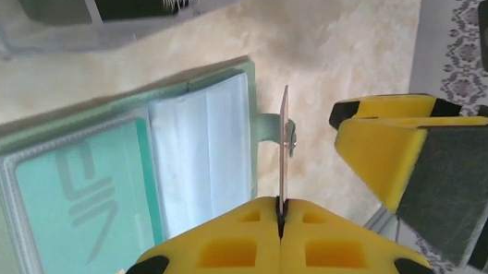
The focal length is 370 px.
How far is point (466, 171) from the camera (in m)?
0.135
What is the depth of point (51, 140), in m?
0.137
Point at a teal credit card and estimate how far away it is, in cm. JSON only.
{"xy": [88, 193], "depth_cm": 15.1}
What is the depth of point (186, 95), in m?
0.186
